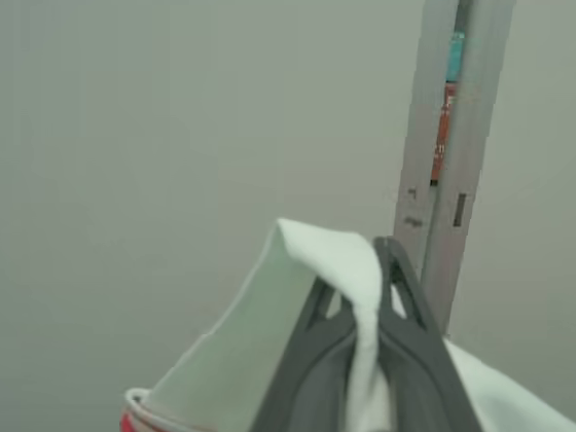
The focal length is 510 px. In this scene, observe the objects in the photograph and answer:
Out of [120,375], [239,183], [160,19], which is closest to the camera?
[160,19]

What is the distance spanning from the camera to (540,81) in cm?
45.3

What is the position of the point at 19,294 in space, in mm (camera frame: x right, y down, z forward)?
(-235, 69, 465)

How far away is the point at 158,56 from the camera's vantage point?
421 millimetres

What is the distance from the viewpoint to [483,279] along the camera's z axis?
0.504 meters

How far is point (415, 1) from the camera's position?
42.5cm

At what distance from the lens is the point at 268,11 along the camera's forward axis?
0.418 m

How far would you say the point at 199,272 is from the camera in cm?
47.4

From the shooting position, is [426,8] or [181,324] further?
[181,324]

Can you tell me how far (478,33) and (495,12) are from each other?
0.023m

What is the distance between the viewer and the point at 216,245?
1.536 ft

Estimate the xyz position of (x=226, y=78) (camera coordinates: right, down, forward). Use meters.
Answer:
(-0.050, -0.115, 0.430)

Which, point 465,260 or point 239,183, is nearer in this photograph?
point 239,183

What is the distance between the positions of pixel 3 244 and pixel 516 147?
18.62 inches

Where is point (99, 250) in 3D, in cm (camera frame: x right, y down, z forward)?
(-16.4, 3.0, 46.0)

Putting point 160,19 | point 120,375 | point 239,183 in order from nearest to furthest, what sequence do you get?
1. point 160,19
2. point 239,183
3. point 120,375

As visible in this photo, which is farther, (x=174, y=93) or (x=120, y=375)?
(x=120, y=375)

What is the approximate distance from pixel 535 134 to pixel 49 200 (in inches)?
17.55

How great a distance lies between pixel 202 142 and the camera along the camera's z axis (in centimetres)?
44.2

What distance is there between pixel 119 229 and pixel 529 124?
0.392 m

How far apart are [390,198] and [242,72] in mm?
174

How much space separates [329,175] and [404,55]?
125mm

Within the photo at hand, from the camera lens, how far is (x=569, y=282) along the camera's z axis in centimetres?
51.3
